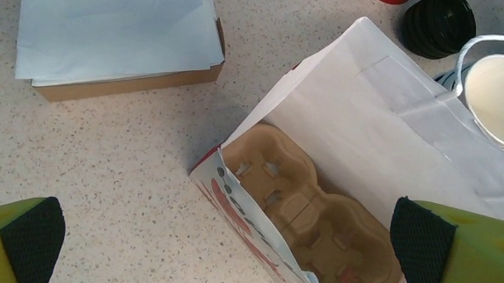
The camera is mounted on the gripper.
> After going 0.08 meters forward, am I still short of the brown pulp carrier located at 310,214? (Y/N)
Y.
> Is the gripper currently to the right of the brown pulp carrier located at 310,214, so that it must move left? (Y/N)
N.
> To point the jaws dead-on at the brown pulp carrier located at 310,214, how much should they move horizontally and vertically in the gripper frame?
0.087 meters to the right / 0.204 meters down.
